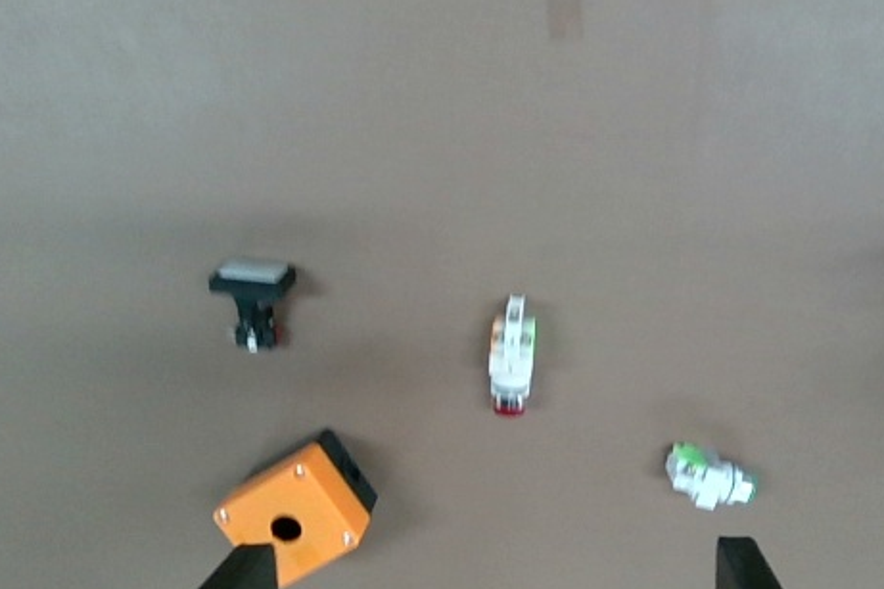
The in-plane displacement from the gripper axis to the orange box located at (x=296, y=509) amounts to 16.4 cm left and 12.7 cm down.
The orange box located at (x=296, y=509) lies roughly 39.2 cm from the fingertips.
